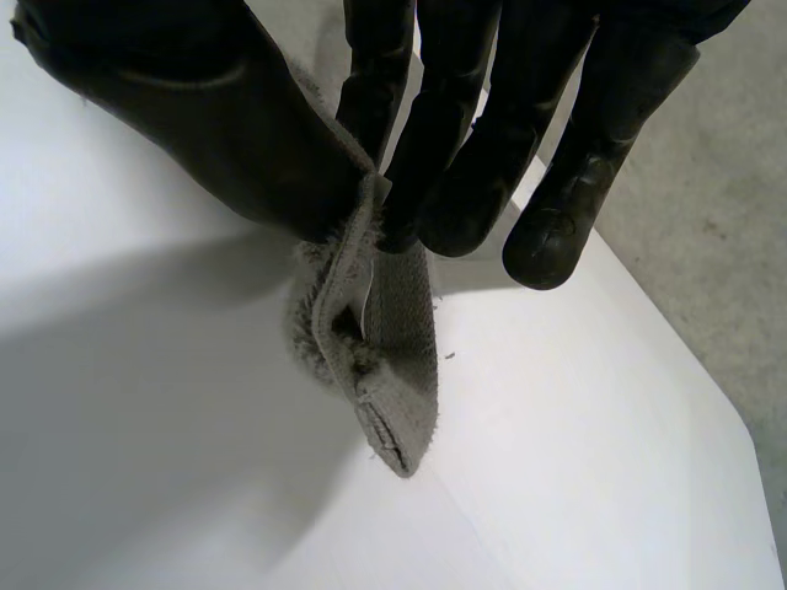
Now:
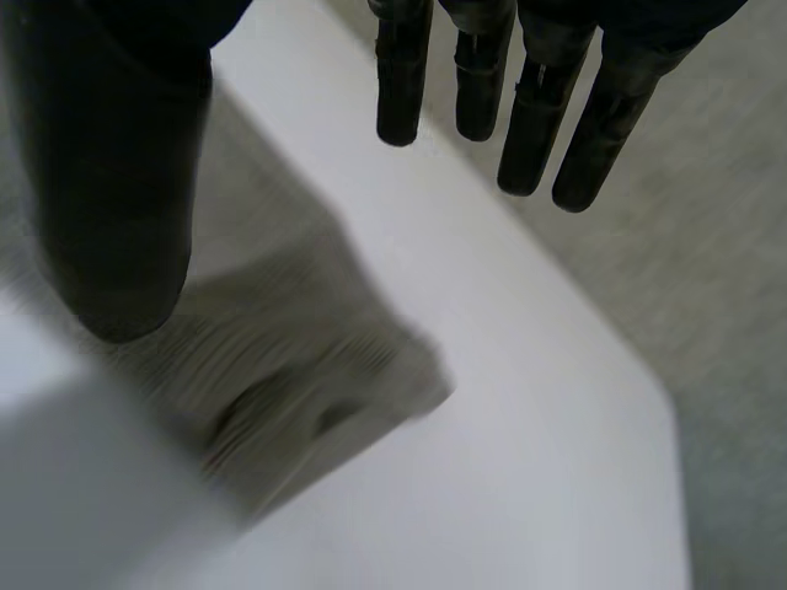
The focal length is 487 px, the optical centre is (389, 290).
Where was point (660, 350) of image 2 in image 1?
[739, 374]
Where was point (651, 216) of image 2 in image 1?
[739, 226]
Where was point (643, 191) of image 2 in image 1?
[732, 197]
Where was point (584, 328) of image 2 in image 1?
[660, 338]
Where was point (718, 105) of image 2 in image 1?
out of view
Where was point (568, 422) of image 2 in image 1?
[656, 424]
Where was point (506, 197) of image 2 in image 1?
hidden
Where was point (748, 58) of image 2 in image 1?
out of view
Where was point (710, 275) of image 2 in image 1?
out of view
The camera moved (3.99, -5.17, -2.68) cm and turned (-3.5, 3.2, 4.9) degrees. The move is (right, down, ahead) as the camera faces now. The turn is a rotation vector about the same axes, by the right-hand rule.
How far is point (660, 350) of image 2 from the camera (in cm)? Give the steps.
Same point in image 1: (739, 374)
Lens distortion: small
Corrected for the turn = (739, 374) rotated by (3.5, -3.2, -4.9) degrees = (702, 313)
Parallax in x = 702 - 660 = 42 px
Pixels from centre = 702 - 389 = 313 px
Depth = (focal length * move right - pixels from centre * move ahead) / parallax = (487 * 3.99 - 313 * (-2.68)) / 42 = (1943.13 - (-838.84)) / 42 = 2781.97 / 42 = 66.2 cm
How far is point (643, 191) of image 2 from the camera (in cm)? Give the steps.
Same point in image 1: (732, 197)
Lens distortion: small
Corrected for the turn = (732, 197) rotated by (3.5, -3.2, -4.9) degrees = (687, 142)
Parallax in y = 142 - 191 = -49 px
Pixels from centre = 142 - 290 = -148 px
Depth = (focal length * move down - pixels from centre * move ahead) / parallax = (487 * (-5.17) - (-148) * (-2.68)) / (-49) = (-2517.79 - 396.64) / (-49) = -2914.43 / (-49) = 59.5 cm
